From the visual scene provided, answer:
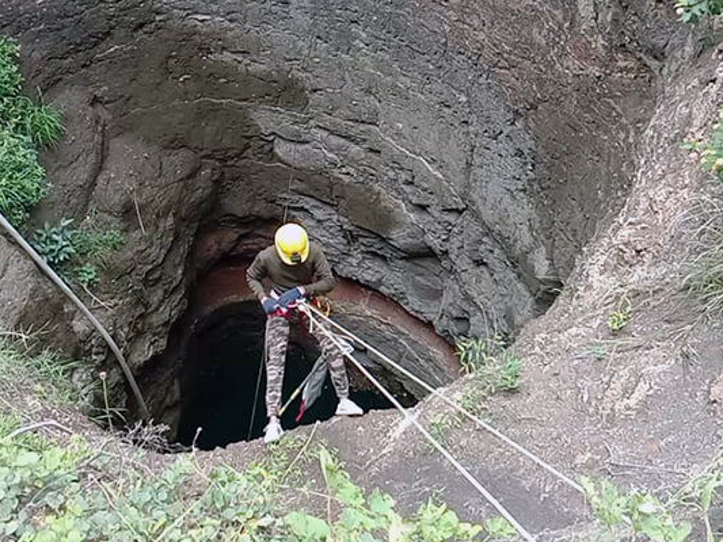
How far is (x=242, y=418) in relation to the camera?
781cm

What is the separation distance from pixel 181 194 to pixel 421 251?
6.58 ft

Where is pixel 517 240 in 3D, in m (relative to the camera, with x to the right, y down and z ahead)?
(1.08, -0.21, 5.99)

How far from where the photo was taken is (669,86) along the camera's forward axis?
4.63 meters

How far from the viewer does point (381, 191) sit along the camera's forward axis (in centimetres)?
701

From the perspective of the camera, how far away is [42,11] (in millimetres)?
6222

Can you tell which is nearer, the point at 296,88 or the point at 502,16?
the point at 502,16

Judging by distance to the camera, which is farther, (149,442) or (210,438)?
(210,438)

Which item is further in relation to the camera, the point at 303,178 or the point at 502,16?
the point at 303,178

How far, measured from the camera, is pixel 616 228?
418cm

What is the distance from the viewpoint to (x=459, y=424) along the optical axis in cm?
357

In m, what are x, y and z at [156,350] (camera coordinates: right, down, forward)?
(-1.58, 0.61, 6.62)

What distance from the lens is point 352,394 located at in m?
7.63

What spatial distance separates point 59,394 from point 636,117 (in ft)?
11.6

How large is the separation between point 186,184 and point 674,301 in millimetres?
4471

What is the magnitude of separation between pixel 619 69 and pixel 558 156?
73 centimetres

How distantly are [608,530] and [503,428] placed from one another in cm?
143

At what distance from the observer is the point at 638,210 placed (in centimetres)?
411

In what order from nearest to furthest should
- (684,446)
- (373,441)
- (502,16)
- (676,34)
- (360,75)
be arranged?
(684,446) → (373,441) → (676,34) → (502,16) → (360,75)

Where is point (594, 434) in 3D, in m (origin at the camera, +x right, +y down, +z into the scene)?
(0.90, 0.63, 3.32)

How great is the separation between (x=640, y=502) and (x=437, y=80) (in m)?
4.72

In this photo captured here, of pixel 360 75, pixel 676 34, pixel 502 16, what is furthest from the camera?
pixel 360 75

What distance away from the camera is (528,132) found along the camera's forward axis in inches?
224
